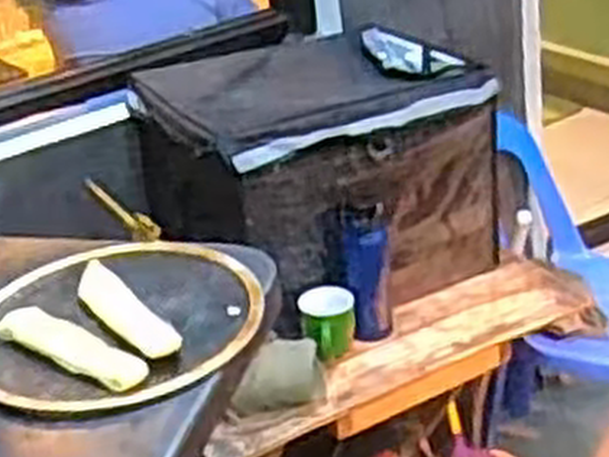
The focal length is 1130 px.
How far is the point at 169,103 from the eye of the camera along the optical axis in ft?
5.781

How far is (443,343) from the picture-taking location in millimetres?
1723

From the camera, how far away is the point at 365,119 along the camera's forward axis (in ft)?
5.547

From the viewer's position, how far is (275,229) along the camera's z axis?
1.663m

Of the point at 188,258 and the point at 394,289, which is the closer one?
the point at 188,258

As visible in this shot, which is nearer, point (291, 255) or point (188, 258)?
point (188, 258)

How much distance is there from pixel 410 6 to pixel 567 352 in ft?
2.358

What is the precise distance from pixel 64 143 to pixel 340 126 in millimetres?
484

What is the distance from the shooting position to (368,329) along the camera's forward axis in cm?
171.6

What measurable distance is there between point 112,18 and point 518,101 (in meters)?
0.838

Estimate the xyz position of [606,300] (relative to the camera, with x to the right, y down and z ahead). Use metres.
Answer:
(0.608, 0.143, 2.270)

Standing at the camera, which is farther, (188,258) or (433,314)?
(433,314)

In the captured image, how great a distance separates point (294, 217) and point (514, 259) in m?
0.440

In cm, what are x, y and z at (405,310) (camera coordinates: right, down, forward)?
(16.1, 12.9, 179.6)

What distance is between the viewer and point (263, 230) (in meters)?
1.659

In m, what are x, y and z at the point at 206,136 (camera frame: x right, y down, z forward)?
(-0.142, -0.133, 1.634)

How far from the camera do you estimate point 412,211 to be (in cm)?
176.3

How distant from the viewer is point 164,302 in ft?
3.101

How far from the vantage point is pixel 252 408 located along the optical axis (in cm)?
154.7

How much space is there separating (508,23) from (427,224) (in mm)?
614

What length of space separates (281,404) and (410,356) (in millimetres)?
233
